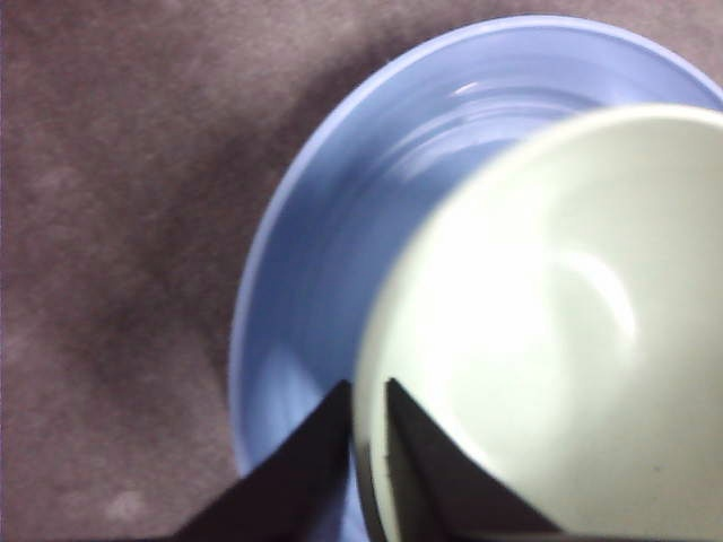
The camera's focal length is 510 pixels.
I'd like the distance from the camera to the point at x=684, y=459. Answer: roughly 14.5 centimeters
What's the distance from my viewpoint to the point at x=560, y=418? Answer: roughly 15.2 centimeters
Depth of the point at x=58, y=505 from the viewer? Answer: roughly 13.7 centimeters
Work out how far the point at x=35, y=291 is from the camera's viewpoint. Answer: roughly 13.7 centimeters
